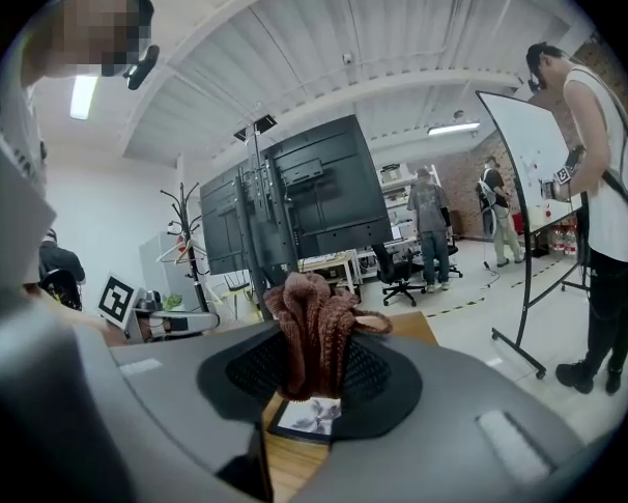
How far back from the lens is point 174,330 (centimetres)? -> 17.0
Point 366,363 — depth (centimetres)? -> 7.0
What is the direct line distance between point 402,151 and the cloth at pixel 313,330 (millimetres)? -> 3900
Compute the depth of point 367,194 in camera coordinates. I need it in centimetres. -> 66.4
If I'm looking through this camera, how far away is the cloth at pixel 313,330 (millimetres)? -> 91
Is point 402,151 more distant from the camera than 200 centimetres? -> yes
